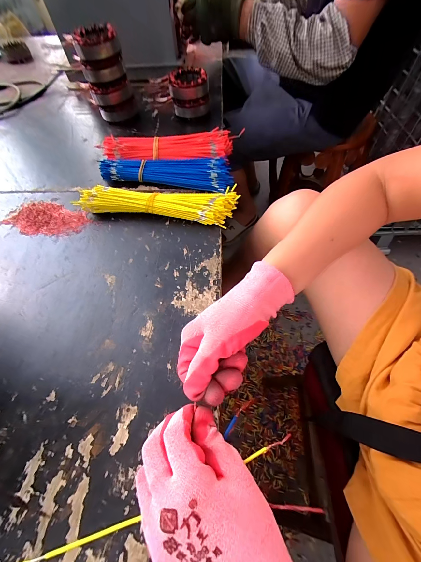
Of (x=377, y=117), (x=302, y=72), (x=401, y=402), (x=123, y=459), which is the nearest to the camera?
(x=123, y=459)

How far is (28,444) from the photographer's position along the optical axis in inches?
10.21

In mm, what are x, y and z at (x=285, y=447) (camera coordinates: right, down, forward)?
(218, 480, 700)

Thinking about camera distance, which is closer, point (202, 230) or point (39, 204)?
point (202, 230)

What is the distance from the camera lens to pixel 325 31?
53.1 centimetres

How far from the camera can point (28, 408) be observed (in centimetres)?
27.6

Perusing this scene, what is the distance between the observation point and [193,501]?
15.2cm

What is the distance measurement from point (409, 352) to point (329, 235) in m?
0.207

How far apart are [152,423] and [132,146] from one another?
47.9 centimetres

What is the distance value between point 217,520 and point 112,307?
26.0 centimetres

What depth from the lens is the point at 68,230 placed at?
0.413 meters

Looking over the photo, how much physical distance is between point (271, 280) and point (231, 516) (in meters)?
0.173

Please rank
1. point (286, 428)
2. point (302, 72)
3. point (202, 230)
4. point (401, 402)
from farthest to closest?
point (286, 428) > point (302, 72) > point (202, 230) > point (401, 402)

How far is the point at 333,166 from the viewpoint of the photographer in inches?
35.05

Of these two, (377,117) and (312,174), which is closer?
(377,117)

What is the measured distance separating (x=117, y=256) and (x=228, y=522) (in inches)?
13.29

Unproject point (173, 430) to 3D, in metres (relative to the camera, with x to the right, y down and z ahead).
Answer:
(-0.028, 0.114, 0.185)

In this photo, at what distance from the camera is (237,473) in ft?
0.588

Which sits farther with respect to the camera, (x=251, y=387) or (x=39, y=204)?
(x=251, y=387)

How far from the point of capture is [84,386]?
28.6 centimetres

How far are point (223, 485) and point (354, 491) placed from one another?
289mm

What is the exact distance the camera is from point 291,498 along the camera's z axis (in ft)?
2.114

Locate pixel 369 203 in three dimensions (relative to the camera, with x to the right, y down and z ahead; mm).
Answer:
(175, -85, 266)
